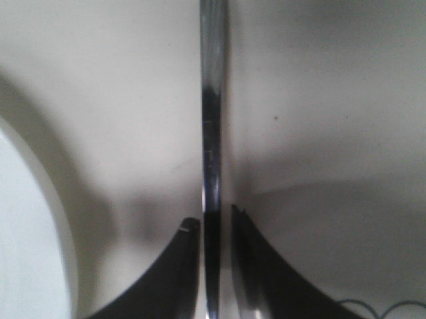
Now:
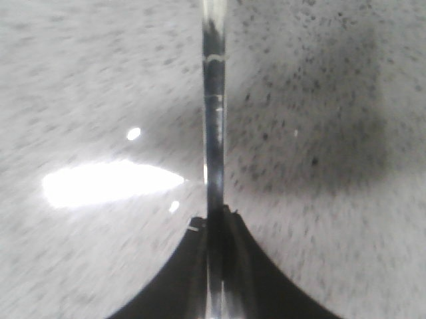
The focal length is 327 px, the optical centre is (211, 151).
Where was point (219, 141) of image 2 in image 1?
moved
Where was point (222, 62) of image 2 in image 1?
moved
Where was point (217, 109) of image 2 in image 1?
moved
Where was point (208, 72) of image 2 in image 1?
moved
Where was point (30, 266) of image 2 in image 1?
out of view
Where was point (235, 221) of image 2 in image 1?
on the gripper
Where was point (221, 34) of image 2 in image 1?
moved
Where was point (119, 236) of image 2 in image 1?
out of view
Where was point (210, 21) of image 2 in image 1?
moved
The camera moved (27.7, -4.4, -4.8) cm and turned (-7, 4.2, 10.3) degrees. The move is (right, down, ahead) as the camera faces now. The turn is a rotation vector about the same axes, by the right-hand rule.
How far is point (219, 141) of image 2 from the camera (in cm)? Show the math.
In image 1: it moved, so can't triangulate
Estimated depth ≈ 11.2 cm
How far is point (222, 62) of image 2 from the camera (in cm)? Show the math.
In image 1: it moved, so can't triangulate
Estimated depth ≈ 10.6 cm
